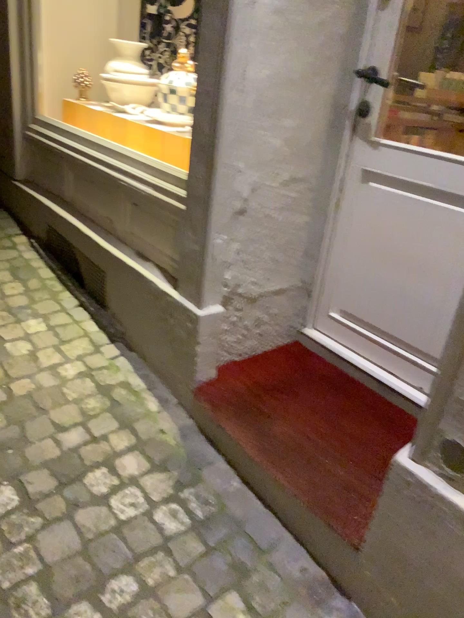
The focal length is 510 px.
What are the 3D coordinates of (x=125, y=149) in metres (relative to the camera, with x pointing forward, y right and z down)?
(2.05, -0.42, -0.61)

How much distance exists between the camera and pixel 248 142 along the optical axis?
1.50 m

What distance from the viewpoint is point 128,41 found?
9.43 feet

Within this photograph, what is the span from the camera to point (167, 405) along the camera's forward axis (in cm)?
176

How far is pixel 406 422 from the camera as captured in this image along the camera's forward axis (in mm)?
1640

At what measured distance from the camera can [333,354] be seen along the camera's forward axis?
193 cm

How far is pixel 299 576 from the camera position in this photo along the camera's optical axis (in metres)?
1.31

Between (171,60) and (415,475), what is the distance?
257cm

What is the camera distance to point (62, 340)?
1.98 m

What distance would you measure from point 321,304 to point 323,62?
0.85 m

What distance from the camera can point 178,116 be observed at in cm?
203

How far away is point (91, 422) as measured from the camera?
65.2 inches

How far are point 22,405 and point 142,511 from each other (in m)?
0.57

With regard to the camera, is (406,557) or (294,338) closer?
(406,557)

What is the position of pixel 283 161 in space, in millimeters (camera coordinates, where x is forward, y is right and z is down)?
(1618, 162, -442)

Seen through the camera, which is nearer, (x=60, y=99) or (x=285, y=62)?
(x=285, y=62)

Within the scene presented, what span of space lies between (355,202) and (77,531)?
1324 millimetres

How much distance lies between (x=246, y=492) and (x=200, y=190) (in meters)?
0.90

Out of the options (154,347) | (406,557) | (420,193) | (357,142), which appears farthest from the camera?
(154,347)

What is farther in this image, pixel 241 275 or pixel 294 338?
pixel 294 338

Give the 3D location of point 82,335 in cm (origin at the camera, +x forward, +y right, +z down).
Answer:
(202, -58, 13)

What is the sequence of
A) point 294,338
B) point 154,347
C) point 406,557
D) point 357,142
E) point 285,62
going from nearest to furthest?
point 406,557, point 285,62, point 357,142, point 154,347, point 294,338

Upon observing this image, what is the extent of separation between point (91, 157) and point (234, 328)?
3.34 feet
